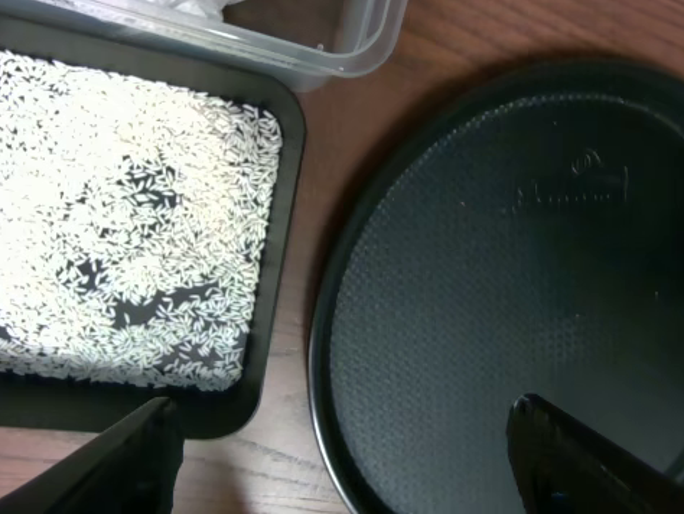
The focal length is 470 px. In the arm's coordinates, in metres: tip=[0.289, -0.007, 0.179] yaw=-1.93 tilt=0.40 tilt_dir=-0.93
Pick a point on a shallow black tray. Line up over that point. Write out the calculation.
Shallow black tray: pixel (279, 254)
Going straight down, the gripper lands at: (277, 274)
Gap right in the picture ≈ 0.001 m
Gap up in the picture ≈ 0.011 m
Picture right, in the arm's axes = (cos(yaw), sin(yaw)) = (cos(-1.93), sin(-1.93)) = (-0.352, -0.936)
Picture up, in the arm's axes = (-sin(yaw), cos(yaw)) = (0.936, -0.352)
Move = gap right * picture right + gap up * picture up = 0.001 * (-0.352, -0.936) + 0.011 * (0.936, -0.352) = (0.010, -0.005) m
New position = tip + move = (0.289, -0.007) + (0.010, -0.005) = (0.299, -0.012) m
Distance to move = sqrt(0.010^2 + (-0.005)^2) = 0.011 m
Lined up to begin with (within 0.02 m)? 0.011 < 0.02, so yes
